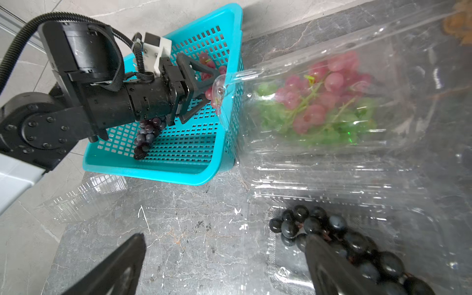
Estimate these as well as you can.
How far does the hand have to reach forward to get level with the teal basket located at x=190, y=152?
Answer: 23.1 cm
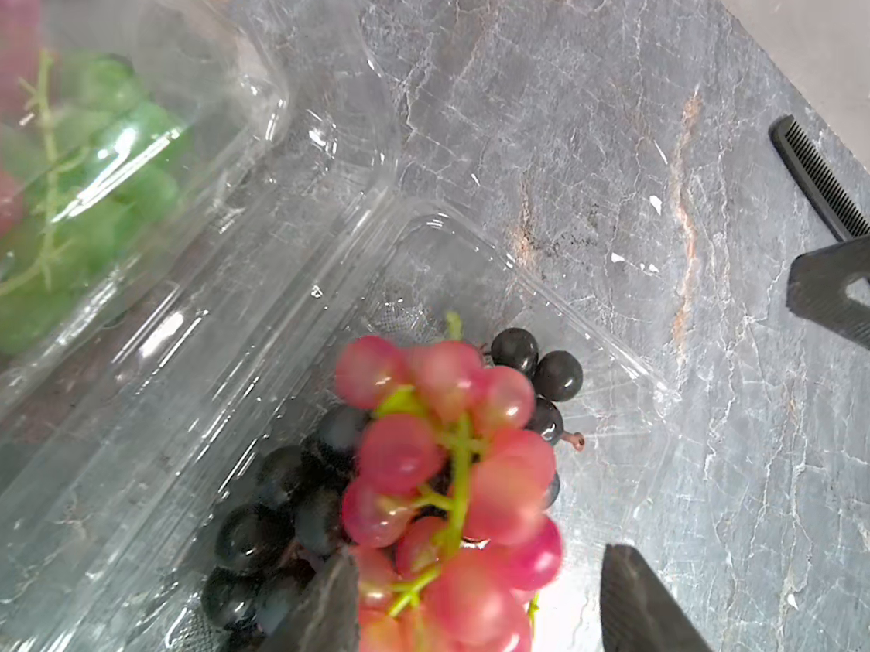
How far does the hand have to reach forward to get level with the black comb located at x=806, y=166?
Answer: 29.5 cm
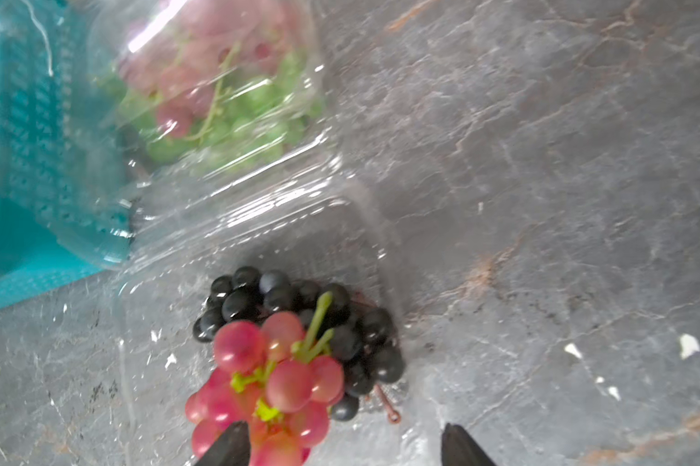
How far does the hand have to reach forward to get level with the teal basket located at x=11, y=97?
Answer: 13.0 cm
